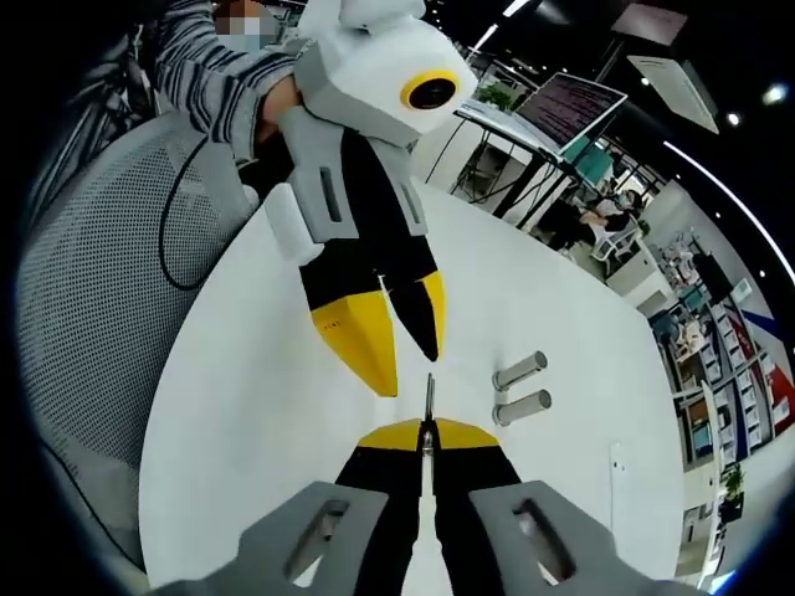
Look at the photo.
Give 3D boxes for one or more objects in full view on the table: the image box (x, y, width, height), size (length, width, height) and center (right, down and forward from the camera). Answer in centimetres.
metal cylinder: [492, 390, 60, 37]; [2.2, 1.6, 6.4]; [11.5, 10.6, 21.7] cm
metal cylinder: [492, 351, 56, 41]; [2.0, 1.7, 6.4]; [12.0, 7.7, 24.1] cm

